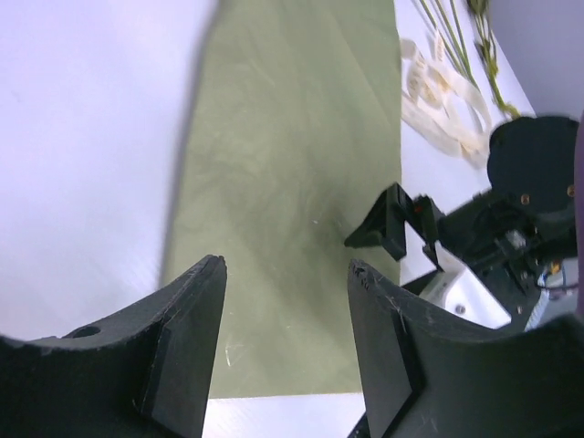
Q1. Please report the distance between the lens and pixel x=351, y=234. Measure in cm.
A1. Around 38.0 centimetres

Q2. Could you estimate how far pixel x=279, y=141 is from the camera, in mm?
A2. Around 374 millimetres

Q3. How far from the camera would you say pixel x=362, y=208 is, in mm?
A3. Around 416 millimetres

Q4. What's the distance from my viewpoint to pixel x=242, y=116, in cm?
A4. Around 35.8 centimetres

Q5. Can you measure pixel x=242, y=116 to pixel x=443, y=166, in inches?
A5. Around 12.2 inches

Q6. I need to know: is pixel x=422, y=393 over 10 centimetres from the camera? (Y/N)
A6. N

